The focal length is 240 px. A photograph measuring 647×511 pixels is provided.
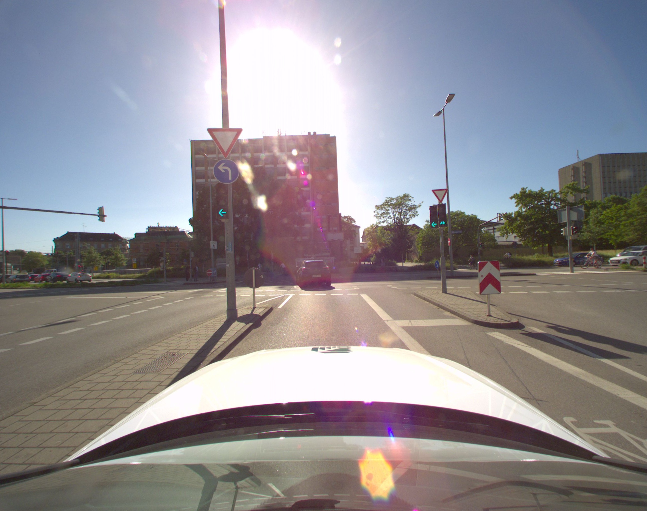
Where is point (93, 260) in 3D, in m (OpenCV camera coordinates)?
(-51.68, 1.45, 53.29)

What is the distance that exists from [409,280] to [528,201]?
3721 centimetres

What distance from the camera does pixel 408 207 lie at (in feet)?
196

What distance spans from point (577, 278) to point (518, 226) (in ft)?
107

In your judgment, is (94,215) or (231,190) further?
(94,215)

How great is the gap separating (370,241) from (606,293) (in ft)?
213

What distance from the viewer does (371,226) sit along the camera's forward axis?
235ft

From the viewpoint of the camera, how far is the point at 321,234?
71.7m

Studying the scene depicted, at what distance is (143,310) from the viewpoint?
333 inches

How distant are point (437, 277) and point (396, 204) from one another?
43651mm

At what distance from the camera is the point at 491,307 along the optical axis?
6040 millimetres

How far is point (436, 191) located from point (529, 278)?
989cm

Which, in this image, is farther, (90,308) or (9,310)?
(9,310)

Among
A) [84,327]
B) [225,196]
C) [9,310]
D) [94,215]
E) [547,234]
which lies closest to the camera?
[225,196]

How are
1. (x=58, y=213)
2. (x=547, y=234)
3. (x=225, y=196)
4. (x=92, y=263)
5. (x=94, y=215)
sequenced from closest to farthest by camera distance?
(x=225, y=196) → (x=58, y=213) → (x=94, y=215) → (x=547, y=234) → (x=92, y=263)

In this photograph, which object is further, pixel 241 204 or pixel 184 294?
pixel 241 204

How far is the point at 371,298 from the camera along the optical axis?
878 centimetres

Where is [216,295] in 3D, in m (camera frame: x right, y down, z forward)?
(-5.29, 1.93, 11.49)

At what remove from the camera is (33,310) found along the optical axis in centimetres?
1016

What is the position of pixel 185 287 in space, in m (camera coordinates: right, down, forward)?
(-10.97, 2.50, 18.57)

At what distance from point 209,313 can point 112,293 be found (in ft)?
42.8

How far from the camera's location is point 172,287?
19.2 meters

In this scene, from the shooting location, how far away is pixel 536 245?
132 ft
